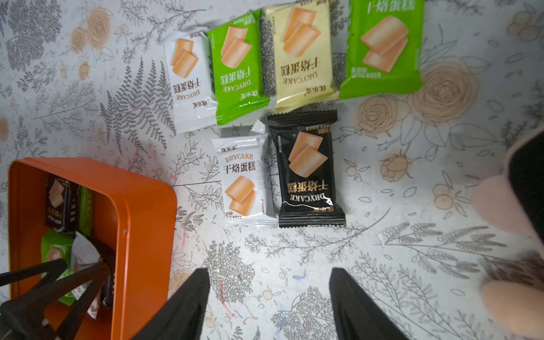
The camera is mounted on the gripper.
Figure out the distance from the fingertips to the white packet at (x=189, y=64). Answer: 180 millimetres
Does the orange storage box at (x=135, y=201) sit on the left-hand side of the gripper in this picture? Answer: yep
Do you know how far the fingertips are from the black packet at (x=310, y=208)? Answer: 68 millimetres
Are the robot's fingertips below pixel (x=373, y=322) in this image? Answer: nope
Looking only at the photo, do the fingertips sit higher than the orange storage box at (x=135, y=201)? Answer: nope
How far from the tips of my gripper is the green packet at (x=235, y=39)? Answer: 169 millimetres
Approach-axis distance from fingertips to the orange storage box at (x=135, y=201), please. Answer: 77 millimetres
